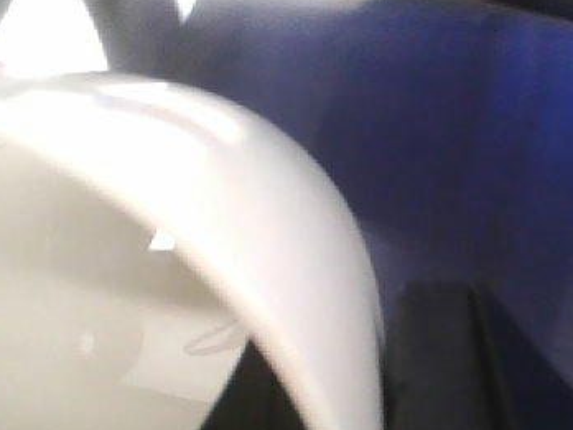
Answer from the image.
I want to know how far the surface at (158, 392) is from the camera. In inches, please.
roughly 7.0 inches

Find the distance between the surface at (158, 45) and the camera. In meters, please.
roughly 0.491 meters

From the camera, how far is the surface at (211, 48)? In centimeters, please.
roughly 48.4 centimeters

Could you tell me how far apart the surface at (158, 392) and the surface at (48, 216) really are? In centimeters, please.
roughly 4.3 centimeters

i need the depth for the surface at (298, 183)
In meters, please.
roughly 0.119 meters

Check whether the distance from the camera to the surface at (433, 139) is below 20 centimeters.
no

